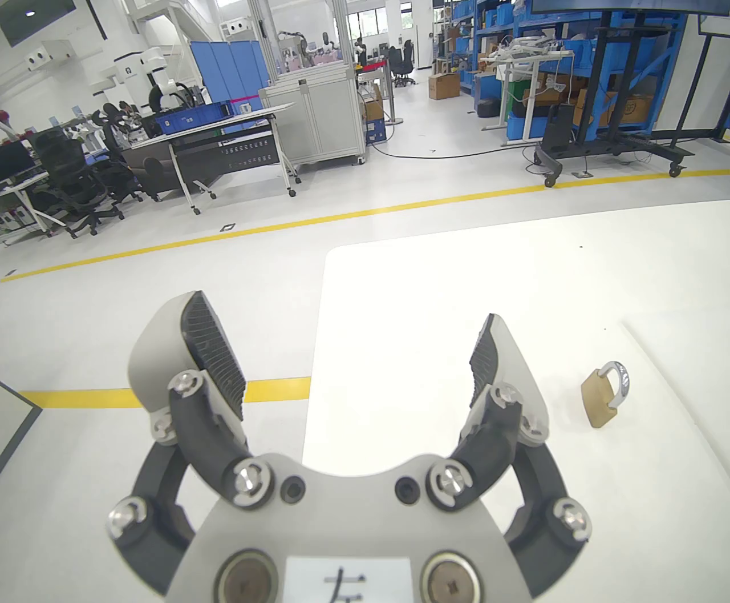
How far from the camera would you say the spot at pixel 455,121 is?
3.66m

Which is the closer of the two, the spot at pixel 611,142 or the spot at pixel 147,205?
the spot at pixel 611,142

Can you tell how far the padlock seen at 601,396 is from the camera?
0.23m

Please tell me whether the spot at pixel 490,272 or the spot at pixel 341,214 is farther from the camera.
the spot at pixel 341,214

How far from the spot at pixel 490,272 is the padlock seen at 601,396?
0.22m

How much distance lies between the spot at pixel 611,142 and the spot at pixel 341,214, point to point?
2.33m

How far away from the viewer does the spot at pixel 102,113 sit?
3.22m

